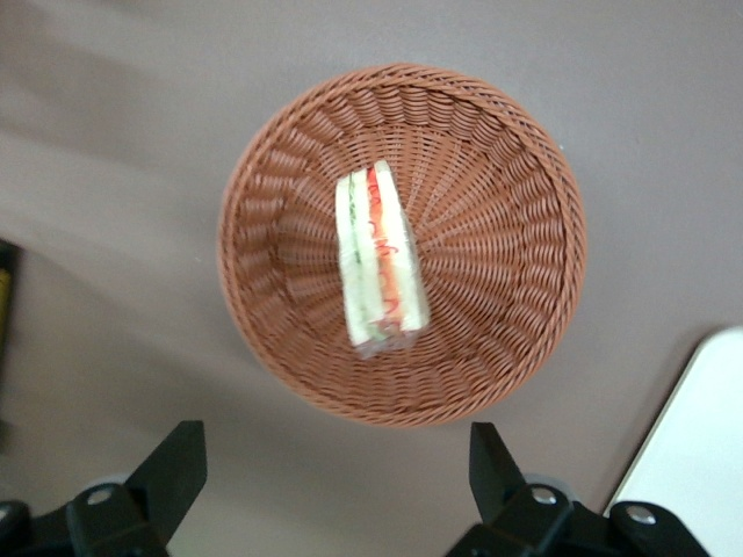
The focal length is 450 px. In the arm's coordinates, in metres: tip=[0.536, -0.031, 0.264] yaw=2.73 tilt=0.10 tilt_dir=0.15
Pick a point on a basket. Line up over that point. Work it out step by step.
Basket: pixel (489, 192)
Where the gripper would land: (372, 318)
Error right in the picture ≈ 0.092 m
Error up in the picture ≈ 0.079 m
Picture right, in the arm's axes = (cos(yaw), sin(yaw)) = (cos(2.73), sin(2.73)) = (-0.916, 0.400)
Picture up, in the arm's axes = (-sin(yaw), cos(yaw)) = (-0.400, -0.916)
Move = error right * picture right + error up * picture up = 0.092 * (-0.916, 0.400) + 0.079 * (-0.400, -0.916) = (-0.116, -0.036) m
New position = tip + move = (0.536, -0.031) + (-0.116, -0.036) = (0.420, -0.067) m
Length of the move = sqrt((-0.116)^2 + (-0.036)^2) = 0.121 m
Lined up already (within 0.02 m)? 0.121 >= 0.02, so no
